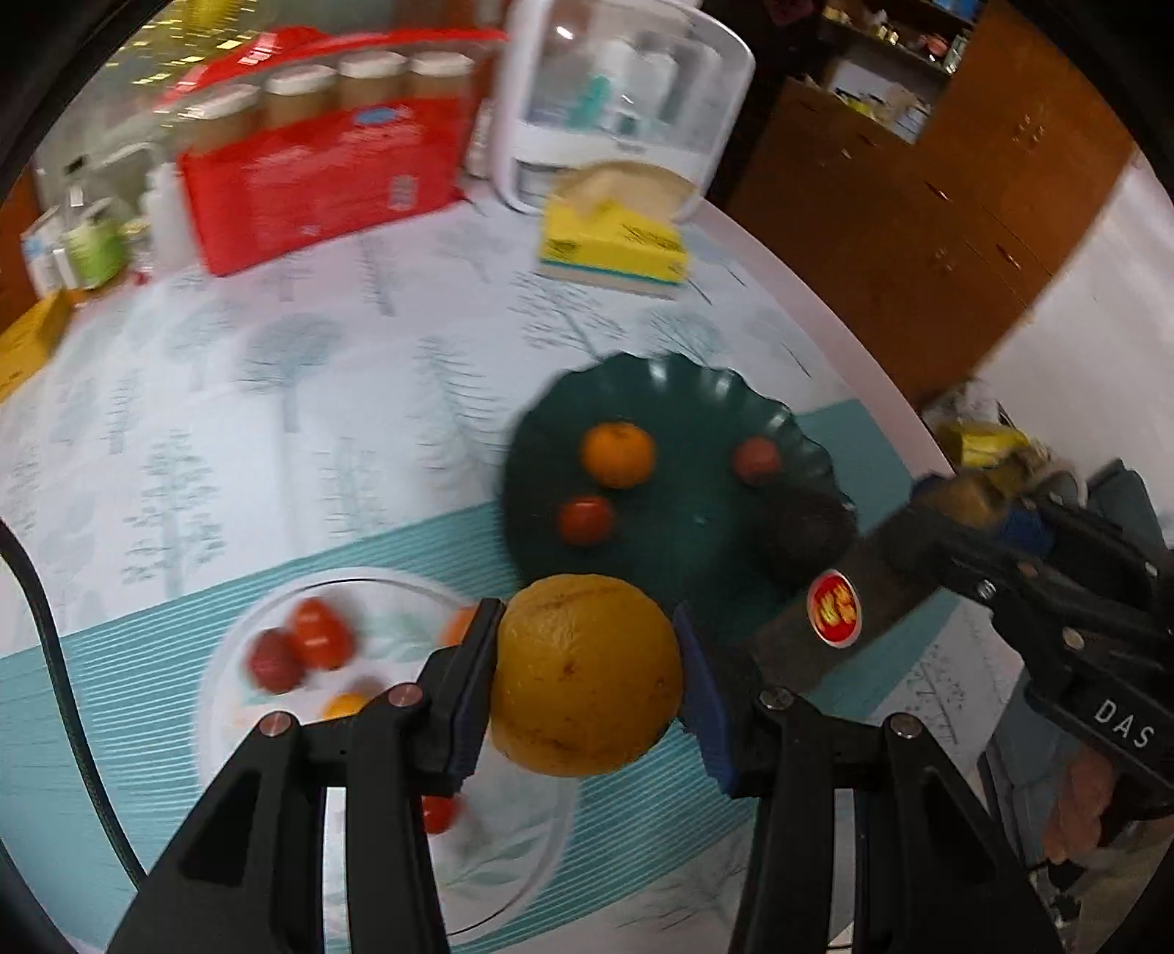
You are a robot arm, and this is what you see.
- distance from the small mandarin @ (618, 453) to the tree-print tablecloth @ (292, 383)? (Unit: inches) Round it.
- My estimate is 9 in.
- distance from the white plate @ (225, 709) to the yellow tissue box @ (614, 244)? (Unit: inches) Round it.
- My estimate is 17 in.
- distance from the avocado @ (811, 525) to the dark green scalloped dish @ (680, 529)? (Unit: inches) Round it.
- My estimate is 3 in.
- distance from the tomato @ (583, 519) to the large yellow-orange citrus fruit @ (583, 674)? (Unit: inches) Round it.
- My estimate is 6 in.
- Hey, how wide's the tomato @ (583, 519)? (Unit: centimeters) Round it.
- 3 cm, roughly.
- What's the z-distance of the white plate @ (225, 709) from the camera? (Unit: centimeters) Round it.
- The depth is 16 cm.
